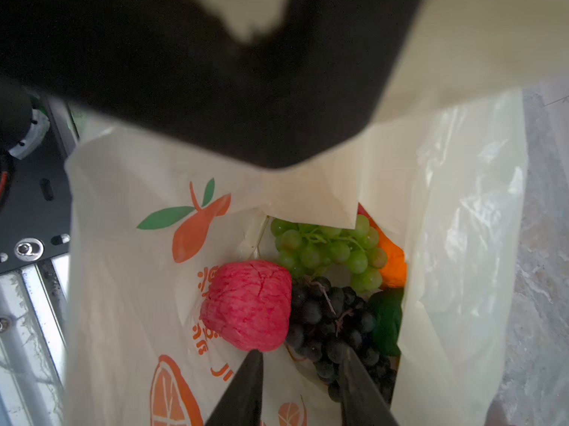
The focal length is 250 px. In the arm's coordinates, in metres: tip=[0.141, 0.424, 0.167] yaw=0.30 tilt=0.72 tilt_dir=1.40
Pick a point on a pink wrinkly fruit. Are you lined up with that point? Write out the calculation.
Pink wrinkly fruit: at (248, 304)
Going straight down, the gripper lands at: (253, 312)
Error right in the image ≈ -0.003 m
Error up in the image ≈ 0.005 m
Image right, in the arm's axes = (cos(yaw), sin(yaw)) = (cos(0.30), sin(0.30)) = (0.955, 0.296)
Image up, in the arm's axes = (-sin(yaw), cos(yaw)) = (-0.296, 0.955)
Move = error right × image right + error up × image up = -0.003 × (0.955, 0.296) + 0.005 × (-0.296, 0.955) = (-0.004, 0.004) m
New position = tip + move = (0.141, 0.424) + (-0.004, 0.004) = (0.137, 0.428) m
Distance to move = √((-0.004)² + 0.004²) = 0.006 m
Lined up (within 0.02 m)? 0.006 < 0.02, so yes
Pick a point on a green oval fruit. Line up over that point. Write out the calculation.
Green oval fruit: at (386, 319)
Going straight down, the gripper lands at: (253, 312)
Error right in the image ≈ 0.122 m
Error up in the image ≈ -0.015 m
Image right, in the arm's axes = (cos(yaw), sin(yaw)) = (cos(0.30), sin(0.30)) = (0.955, 0.296)
Image up, in the arm's axes = (-sin(yaw), cos(yaw)) = (-0.296, 0.955)
Move = error right × image right + error up × image up = 0.122 × (0.955, 0.296) + (-0.015) × (-0.296, 0.955) = (0.121, 0.022) m
New position = tip + move = (0.141, 0.424) + (0.121, 0.022) = (0.262, 0.446) m
Distance to move = √(0.121² + 0.022²) = 0.123 m
Lined up before moving (within 0.02 m)? 0.123 ≥ 0.02, so no
